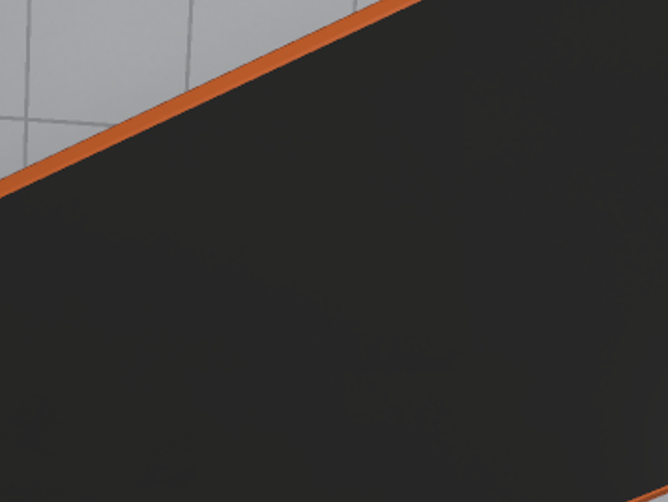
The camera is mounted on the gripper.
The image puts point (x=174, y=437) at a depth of 15.6 centimetres.
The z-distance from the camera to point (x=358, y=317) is 15.2 centimetres.
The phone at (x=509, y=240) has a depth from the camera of 15.1 centimetres.
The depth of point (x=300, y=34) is 15.2 centimetres.
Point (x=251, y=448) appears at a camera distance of 15.6 centimetres.
